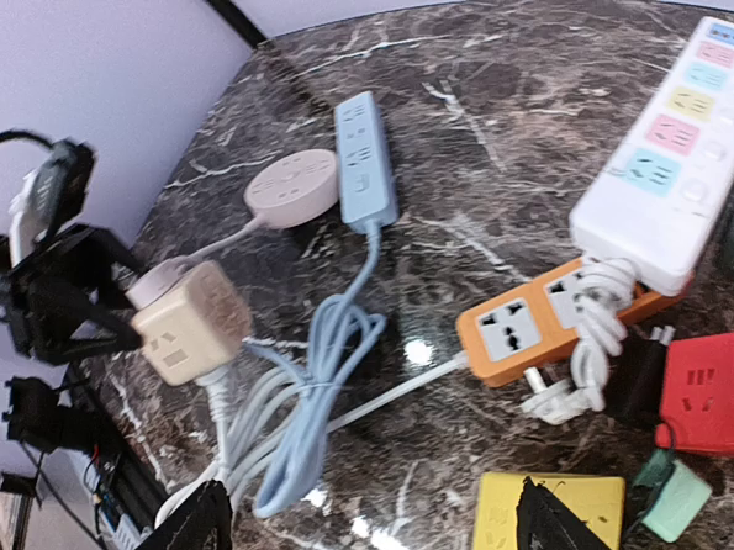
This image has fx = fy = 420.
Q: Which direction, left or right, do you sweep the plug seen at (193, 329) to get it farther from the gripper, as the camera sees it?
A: left
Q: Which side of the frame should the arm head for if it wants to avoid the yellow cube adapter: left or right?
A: left
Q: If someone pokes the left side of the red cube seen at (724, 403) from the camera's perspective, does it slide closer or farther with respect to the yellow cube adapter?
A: farther
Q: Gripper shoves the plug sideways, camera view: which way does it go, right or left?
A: left
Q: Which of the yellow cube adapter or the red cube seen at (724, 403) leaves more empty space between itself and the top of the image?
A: the yellow cube adapter
